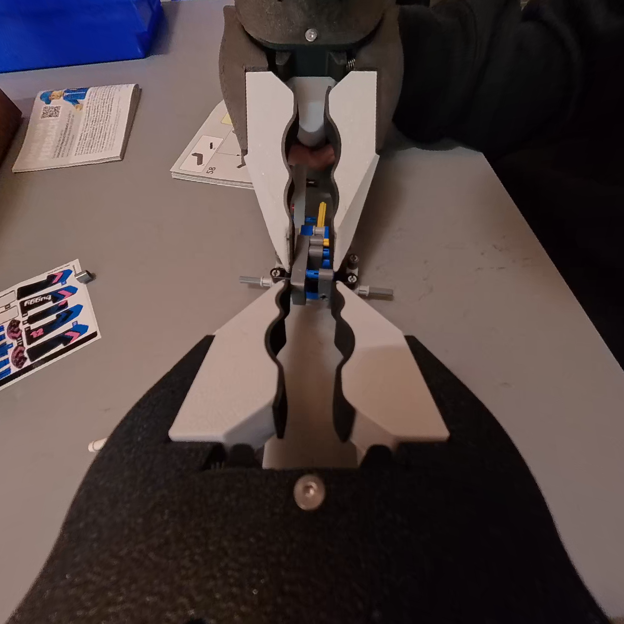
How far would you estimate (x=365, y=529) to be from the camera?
45 millimetres

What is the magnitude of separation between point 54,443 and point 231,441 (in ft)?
0.524

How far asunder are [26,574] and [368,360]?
192 millimetres

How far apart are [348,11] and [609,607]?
0.296 m

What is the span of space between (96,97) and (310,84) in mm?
297

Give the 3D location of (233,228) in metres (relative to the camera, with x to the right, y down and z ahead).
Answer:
(-0.065, -0.068, 0.215)

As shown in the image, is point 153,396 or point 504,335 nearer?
point 153,396

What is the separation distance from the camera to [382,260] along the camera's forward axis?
7.75 inches

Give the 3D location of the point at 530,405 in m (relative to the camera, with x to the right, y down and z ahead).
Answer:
(0.124, 0.053, 0.149)

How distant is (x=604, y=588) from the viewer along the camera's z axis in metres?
0.115

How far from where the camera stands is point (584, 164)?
200mm

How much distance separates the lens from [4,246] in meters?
0.214

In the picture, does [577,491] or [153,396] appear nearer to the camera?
[153,396]

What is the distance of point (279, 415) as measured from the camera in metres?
0.072

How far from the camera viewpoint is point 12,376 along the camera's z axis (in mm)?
167

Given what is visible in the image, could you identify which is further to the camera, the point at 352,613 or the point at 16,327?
the point at 16,327

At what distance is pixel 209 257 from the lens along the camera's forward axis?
0.204 meters

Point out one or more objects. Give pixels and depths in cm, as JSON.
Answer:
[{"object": "thin grey axle", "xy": [374, 290], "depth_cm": 17.4}, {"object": "grey table", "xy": [169, 236], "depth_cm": 21.4}]
